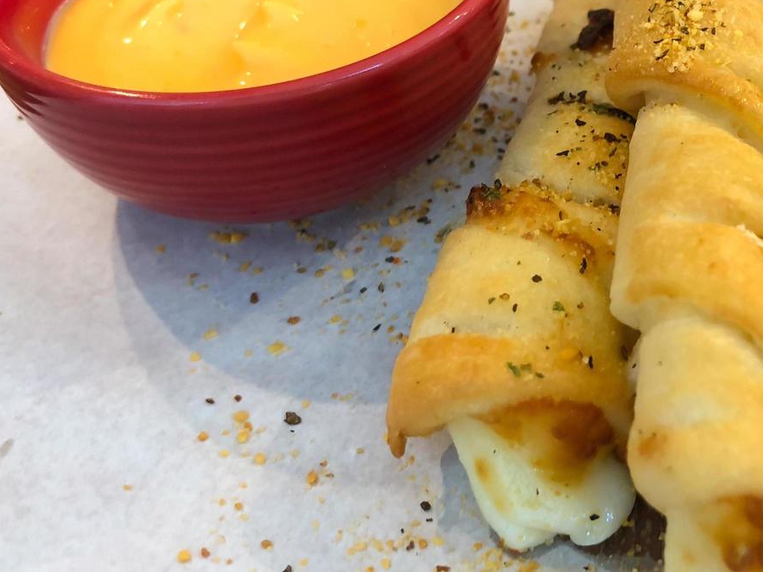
the melted white cheese at pixel (539, 492) range from camera ... 198 millimetres
the orange cheese sauce at pixel (258, 6) camera depth ... 247 millimetres
shallower of the spot at (705, 444) and the cheese-stuffed breadstick at pixel (536, 294) ... the spot at (705, 444)
Distance (the cheese-stuffed breadstick at pixel (536, 294), the orange cheese sauce at pixel (258, 6)) ... 81 millimetres
measured depth of the bowl rim at pixel (241, 93) ... 215 millimetres
the spot at (91, 352) depth estimate ... 230 millimetres
true distance the melted white cheese at pixel (539, 492) to the spot at (91, 352) ... 84 millimetres
